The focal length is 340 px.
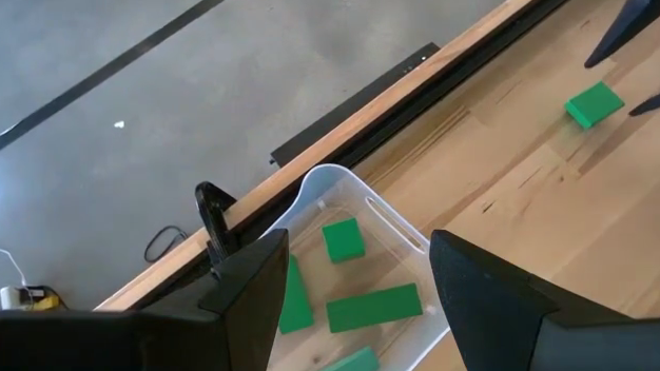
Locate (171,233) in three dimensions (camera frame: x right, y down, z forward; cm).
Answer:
(-59.6, 18.0, 128.5)

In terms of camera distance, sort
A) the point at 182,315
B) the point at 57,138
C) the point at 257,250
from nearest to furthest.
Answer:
1. the point at 182,315
2. the point at 257,250
3. the point at 57,138

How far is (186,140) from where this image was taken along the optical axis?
1394 millimetres

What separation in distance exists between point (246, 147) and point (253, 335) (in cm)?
133.1

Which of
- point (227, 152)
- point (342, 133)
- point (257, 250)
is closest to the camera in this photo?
point (257, 250)

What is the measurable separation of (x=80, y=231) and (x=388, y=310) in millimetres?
1477

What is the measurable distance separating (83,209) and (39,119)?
516mm

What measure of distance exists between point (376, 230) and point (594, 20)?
0.321m

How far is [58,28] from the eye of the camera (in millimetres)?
1664

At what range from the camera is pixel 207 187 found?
31.5cm

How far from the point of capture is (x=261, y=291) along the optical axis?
0.246 feet

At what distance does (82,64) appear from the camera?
157.9 centimetres

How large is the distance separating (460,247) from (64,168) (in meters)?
1.759

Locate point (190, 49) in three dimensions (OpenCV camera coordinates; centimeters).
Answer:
(-62.8, -61.3, 153.8)

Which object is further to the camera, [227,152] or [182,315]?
[227,152]

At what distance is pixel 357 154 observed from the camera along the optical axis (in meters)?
0.328

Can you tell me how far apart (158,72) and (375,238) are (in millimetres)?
1551

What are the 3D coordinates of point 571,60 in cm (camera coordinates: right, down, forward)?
(24.6, -12.7, 34.1)

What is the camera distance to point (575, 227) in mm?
293

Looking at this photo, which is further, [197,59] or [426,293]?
[197,59]

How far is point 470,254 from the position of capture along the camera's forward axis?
0.284ft

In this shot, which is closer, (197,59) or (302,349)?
(302,349)

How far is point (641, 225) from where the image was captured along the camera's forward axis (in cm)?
28.7
